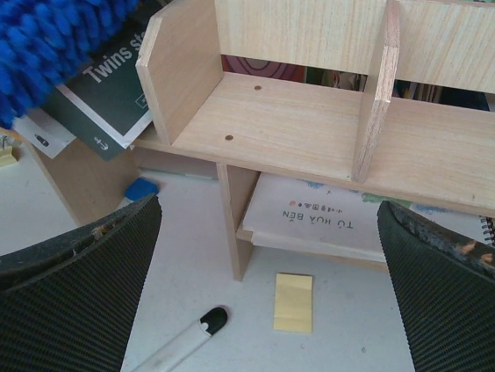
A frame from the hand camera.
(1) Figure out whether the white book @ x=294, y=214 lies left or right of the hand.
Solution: Right
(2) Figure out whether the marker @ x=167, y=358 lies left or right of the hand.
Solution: Left
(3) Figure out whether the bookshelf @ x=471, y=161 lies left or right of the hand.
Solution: Right
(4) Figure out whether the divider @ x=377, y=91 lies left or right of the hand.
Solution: Right
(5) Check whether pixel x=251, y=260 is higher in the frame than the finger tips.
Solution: No
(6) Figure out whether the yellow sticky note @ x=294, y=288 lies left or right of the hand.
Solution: Right
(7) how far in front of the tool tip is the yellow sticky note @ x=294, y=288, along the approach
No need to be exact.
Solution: 10 cm
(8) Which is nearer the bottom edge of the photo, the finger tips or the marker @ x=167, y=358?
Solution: The marker @ x=167, y=358
